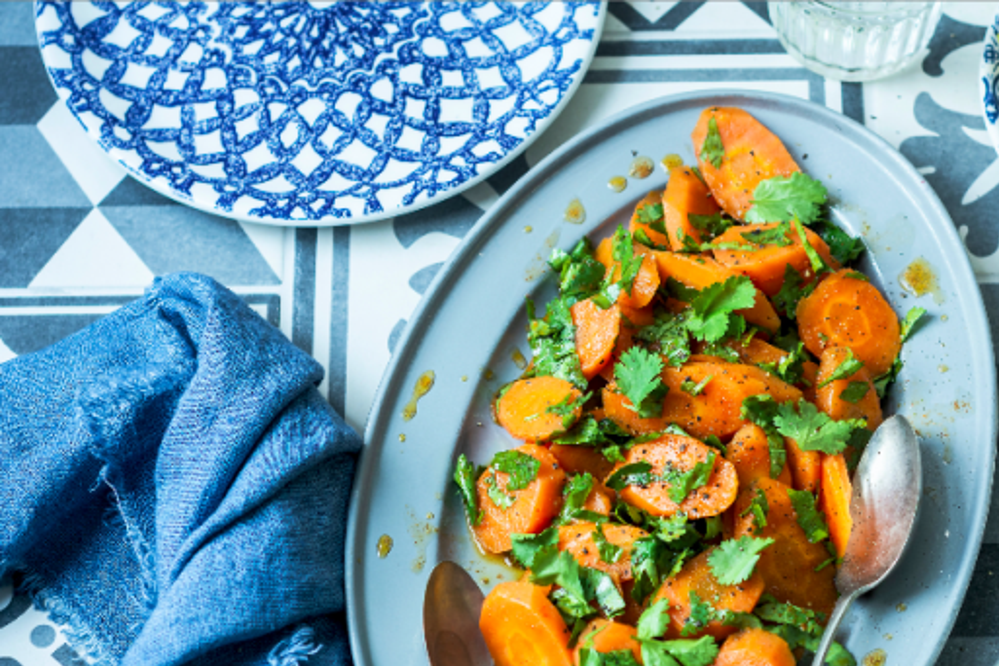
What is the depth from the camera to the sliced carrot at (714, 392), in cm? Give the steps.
Edges: (604, 387), (802, 398)
Actual size across the line of sight ≈ 7.7 cm
Apparent size = √((802 − 604)² + (398 − 387)²) = 198 px
Focal length ≈ 2310 px
Distance = focal length × actual size ÷ apparent size = 2310 × 7.7 ÷ 198 = 89.8 cm
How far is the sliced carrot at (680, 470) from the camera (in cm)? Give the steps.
Edges: (608, 478), (738, 478)
Actual size across the line of sight ≈ 5.0 cm
Apparent size = 738 − 608 = 130 px
Distance = focal length × actual size ÷ apparent size = 2310 × 5.0 ÷ 130 = 88.8 cm
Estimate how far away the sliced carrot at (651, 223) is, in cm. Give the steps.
Edges: (654, 190), (663, 249)
Actual size across the line of sight ≈ 2.4 cm
Apparent size = √((663 − 654)² + (249 − 190)²) = 60 px
Distance = focal length × actual size ÷ apparent size = 2310 × 2.4 ÷ 60 = 92.4 cm
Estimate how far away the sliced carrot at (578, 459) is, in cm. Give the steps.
Edges: (551, 452), (614, 468)
Actual size across the line of sight ≈ 2.6 cm
Apparent size = √((614 − 551)² + (468 − 452)²) = 65 px
Distance = focal length × actual size ÷ apparent size = 2310 × 2.6 ÷ 65 = 92.4 cm
